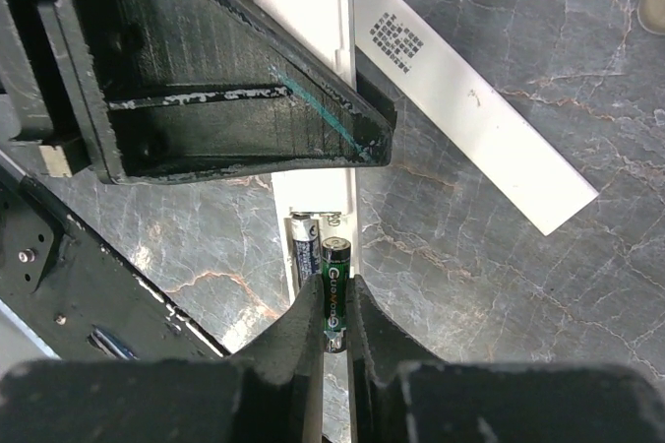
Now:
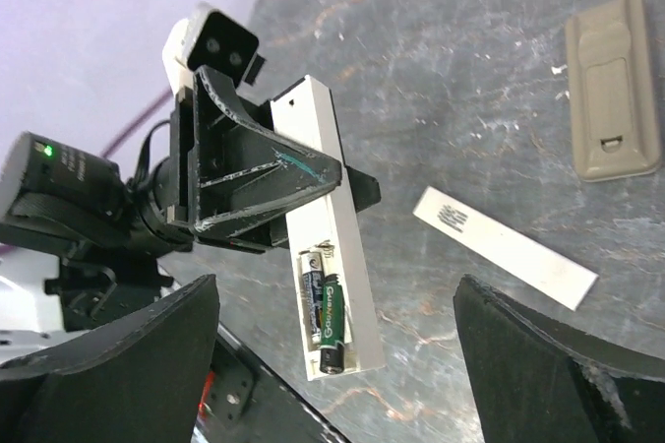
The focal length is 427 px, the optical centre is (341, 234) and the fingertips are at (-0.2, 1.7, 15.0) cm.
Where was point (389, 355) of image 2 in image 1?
[264, 238]
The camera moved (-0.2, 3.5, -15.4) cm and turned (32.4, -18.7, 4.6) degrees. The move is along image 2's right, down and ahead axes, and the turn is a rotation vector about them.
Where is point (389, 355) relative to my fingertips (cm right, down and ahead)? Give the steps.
Same point in image 1: (264, 238)
Lens distortion: small
Corrected for the turn = (264, 238) rotated by (-32.4, 18.7, -4.6) degrees = (420, 514)
Parallax in y = 514 - 355 = 159 px
Pixels from centre = 514 - 234 = 280 px
Depth = (focal length * move down - pixels from centre * move ahead) / parallax = (427 * 3.5 - 280 * (-15.4)) / 159 = (1494.5 - (-4312)) / 159 = 5806.5 / 159 = 36.5 cm
Right of the camera = (x - centre x) * depth / focal length = (389 - 341) * 36.5 / 427 = 4.1 cm
Down from the camera = (y - centre y) * depth / focal length = (355 - 234) * 36.5 / 427 = 10.3 cm
Offset = (right, down, depth) - fingertips = (4.1, 10.3, 36.5) - (-0.2, 1.7, 15.0) = (4.3, 8.6, 21.5) cm
Would closing now pinch that exact spot? no
